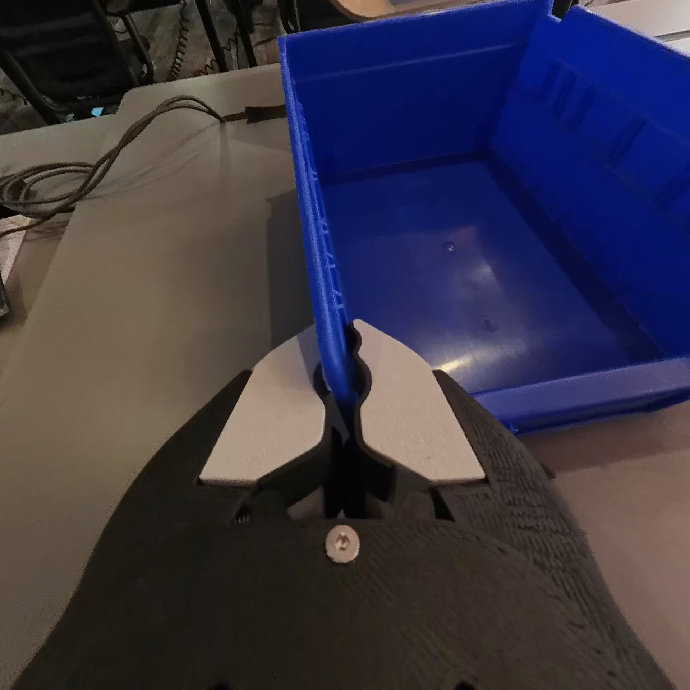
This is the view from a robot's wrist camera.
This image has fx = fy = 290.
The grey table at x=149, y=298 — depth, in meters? 0.233 meters
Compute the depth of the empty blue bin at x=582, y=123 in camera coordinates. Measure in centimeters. 20.5 centimeters
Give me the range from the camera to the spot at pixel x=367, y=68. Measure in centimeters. 23.1 centimeters
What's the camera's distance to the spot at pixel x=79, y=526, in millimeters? 154 millimeters
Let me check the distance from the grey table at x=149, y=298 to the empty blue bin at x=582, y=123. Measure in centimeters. 34.8 centimeters
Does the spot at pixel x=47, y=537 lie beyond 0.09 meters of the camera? Yes
